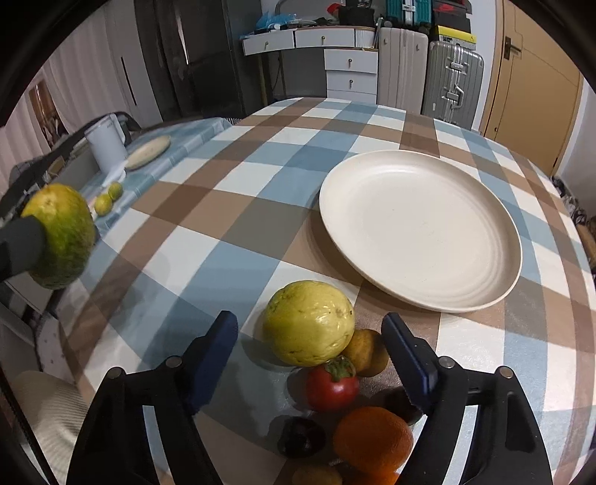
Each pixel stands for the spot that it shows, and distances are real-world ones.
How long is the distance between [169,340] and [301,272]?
117 millimetres

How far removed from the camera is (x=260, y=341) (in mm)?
141

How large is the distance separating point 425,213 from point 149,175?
66.4 cm

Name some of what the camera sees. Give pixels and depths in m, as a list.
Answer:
- small brownish fruit (367, 353): 0.111 m
- empty cream round plate (421, 231): 0.184 m
- red tomato (332, 386): 0.097 m
- smooth pale-yellow round fruit (309, 323): 0.101 m

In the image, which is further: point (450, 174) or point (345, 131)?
point (345, 131)

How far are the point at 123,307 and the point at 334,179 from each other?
9.51 inches

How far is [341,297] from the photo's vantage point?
0.113 meters

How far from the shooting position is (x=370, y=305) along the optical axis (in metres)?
0.151

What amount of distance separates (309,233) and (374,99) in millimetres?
1592

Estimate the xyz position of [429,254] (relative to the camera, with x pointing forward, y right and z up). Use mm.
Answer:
(169, 99, 3)

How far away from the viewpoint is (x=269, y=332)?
108 mm

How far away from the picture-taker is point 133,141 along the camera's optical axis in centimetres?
81.7

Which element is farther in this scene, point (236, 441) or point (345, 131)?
point (345, 131)

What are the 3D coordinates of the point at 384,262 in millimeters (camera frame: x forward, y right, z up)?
(167, 57, -3)

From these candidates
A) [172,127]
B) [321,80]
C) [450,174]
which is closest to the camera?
[450,174]

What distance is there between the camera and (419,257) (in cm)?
16.8

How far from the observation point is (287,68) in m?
1.601

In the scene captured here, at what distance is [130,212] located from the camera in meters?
0.256
